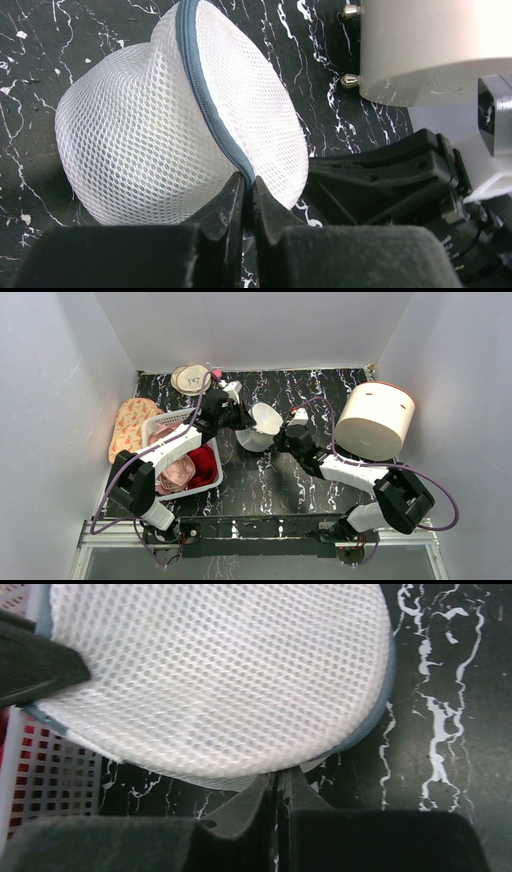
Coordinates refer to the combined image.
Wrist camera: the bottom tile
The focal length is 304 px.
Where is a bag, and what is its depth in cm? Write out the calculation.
Pixel: (215, 667)
Endpoints: (91, 676), (393, 676)
Size in pixels = 393 - 91 = 302 px
Real size: about 13.2 cm
Depth = focal length * real size / size in pixels = 304 * 13.2 / 302 = 13.3 cm
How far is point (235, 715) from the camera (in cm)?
12.9
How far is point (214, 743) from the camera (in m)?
0.123
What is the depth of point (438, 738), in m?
0.218
